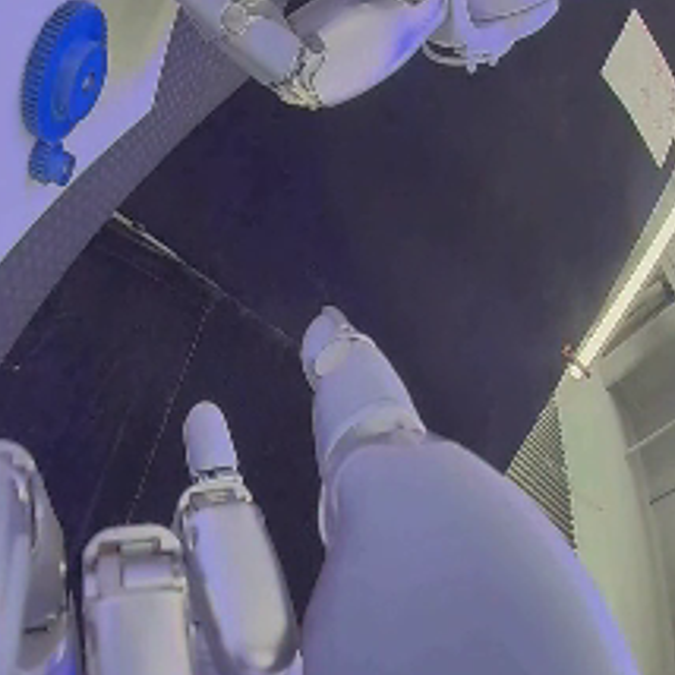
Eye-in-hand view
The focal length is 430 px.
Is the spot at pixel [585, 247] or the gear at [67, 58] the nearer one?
the gear at [67, 58]

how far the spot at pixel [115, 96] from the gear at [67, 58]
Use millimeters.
103mm

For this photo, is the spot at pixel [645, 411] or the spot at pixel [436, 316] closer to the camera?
the spot at pixel [436, 316]

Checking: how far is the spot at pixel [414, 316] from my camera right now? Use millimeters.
1114mm

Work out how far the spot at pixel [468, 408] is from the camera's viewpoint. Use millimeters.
1193mm

